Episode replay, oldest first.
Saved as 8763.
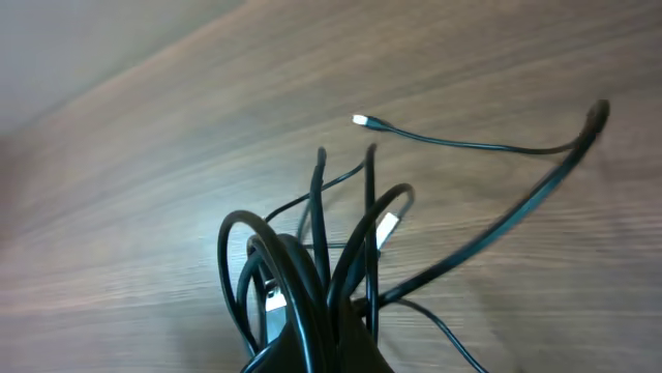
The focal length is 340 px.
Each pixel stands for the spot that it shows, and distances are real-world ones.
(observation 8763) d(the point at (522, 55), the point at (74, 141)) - 65cm
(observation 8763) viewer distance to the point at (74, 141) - 56cm
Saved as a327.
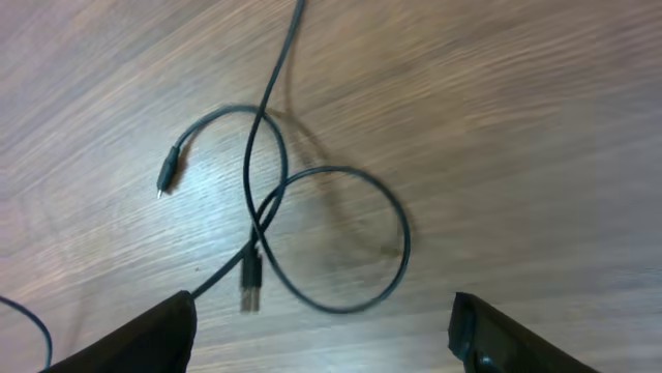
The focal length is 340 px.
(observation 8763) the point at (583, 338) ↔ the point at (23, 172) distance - 84cm
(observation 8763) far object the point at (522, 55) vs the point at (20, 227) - the point at (20, 227)
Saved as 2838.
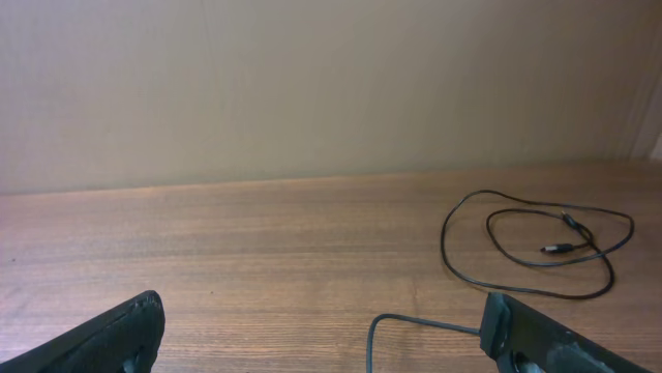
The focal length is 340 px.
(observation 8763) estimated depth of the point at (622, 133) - 21cm
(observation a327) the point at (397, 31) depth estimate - 19cm
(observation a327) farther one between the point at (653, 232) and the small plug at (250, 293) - the small plug at (250, 293)
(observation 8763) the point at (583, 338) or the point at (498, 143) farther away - the point at (498, 143)
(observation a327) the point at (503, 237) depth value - 18cm
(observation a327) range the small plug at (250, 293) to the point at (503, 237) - 17cm
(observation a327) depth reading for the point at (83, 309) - 30cm
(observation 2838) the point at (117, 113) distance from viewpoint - 62cm
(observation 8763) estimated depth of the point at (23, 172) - 62cm
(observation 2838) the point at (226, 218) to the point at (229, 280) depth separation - 13cm
